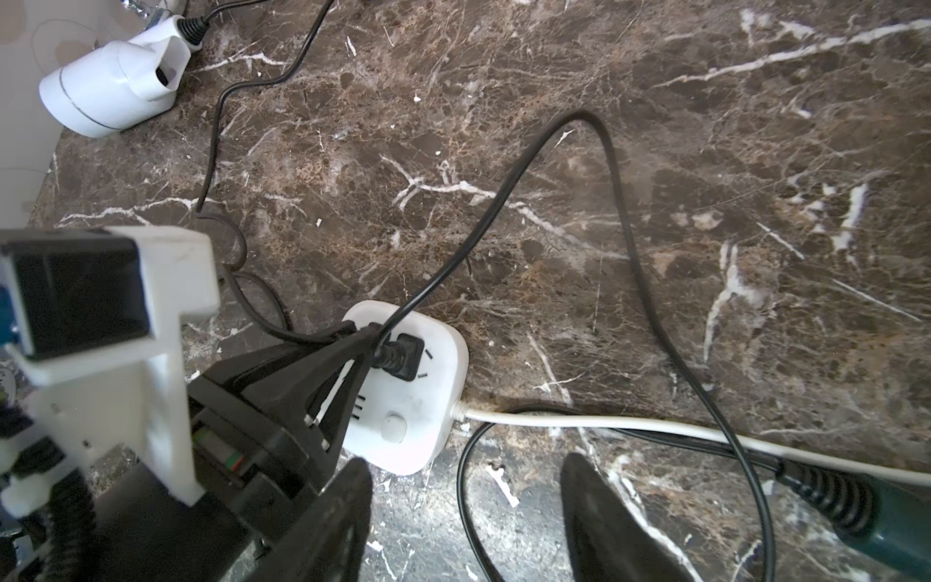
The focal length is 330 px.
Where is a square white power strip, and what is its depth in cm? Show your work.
Position in the image: (399, 429)
Endpoints: (381, 468), (440, 321)
Span in the image = √((440 − 381)² + (468 − 321)²) = 158 px
True span ≈ 10.0 cm
Depth = focal length × true span ÷ span in the image = 330 × 10.0 ÷ 158 = 20.9 cm
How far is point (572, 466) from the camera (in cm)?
9.5
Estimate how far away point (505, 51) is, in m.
0.273
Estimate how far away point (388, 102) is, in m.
0.300
